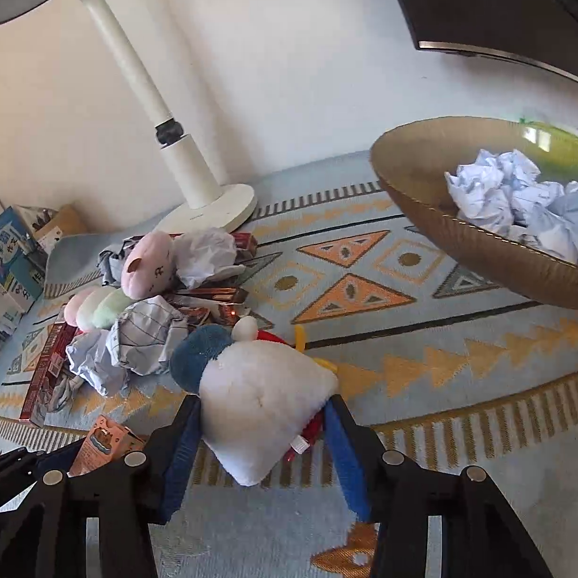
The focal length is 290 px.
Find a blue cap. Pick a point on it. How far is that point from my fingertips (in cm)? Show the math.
Where the fingertips would meet: at (262, 407), depth ≈ 12.9 cm
Blue cap: at (200, 358), depth ≈ 14.3 cm
Ahead = object depth - fingertip depth = 14.3 - 12.9 = 1.4 cm
Right of the fingertips ≈ -3.1 cm
Down from the fingertips ≈ -2.1 cm
Distance = sqrt(ahead^2 + right^2 + down^2) = sqrt(1.4^2 + (-3.1)^2 + (-2.1)^2) = 4.0 cm
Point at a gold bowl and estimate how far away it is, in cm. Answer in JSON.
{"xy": [494, 271], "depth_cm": 11.2}
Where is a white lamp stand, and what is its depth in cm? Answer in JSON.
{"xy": [205, 209], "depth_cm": 36.0}
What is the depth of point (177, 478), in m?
0.08
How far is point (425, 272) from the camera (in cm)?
18.7
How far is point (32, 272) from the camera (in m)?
0.51
